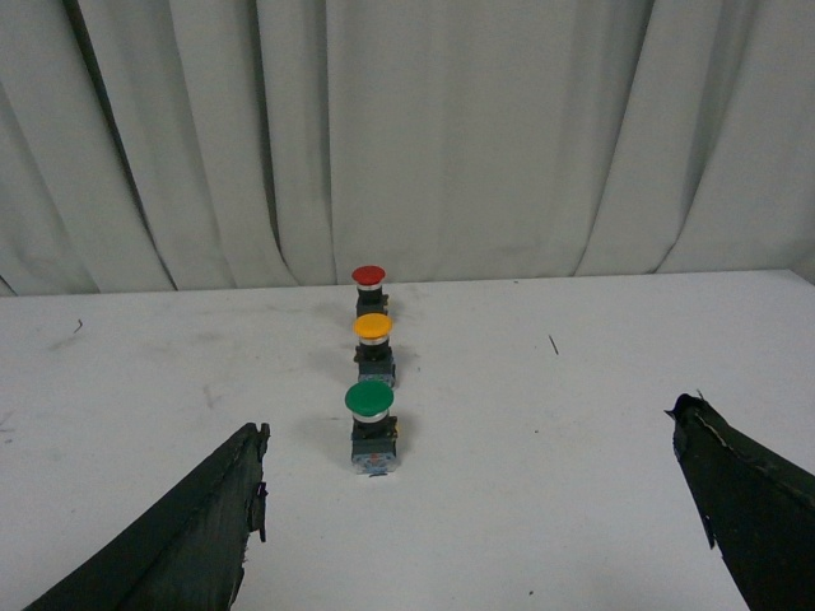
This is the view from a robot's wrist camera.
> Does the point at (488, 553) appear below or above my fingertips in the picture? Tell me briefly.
In the picture, the point at (488, 553) is below the fingertips.
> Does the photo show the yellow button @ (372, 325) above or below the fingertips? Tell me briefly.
In the photo, the yellow button @ (372, 325) is above the fingertips.
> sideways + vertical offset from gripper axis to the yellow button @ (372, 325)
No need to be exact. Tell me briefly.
Shift 4 cm to the left and 18 cm down.
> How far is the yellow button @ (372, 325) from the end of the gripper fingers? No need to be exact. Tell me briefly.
The gap is 38 cm.
